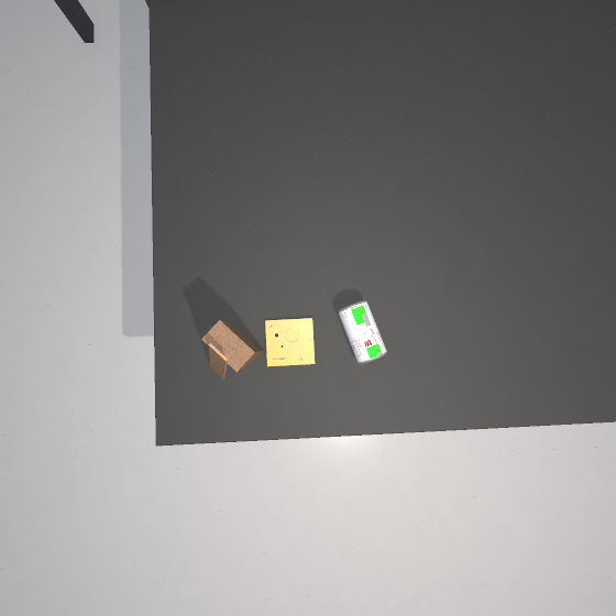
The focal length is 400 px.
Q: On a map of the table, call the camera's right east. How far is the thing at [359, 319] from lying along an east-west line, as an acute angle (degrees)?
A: About 69°.
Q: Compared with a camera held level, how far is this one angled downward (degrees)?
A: About 85°.
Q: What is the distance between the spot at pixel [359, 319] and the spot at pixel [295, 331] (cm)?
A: About 14.6 cm.
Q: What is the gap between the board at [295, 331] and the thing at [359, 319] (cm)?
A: About 5.8 cm.
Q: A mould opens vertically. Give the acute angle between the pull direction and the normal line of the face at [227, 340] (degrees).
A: About 0°.
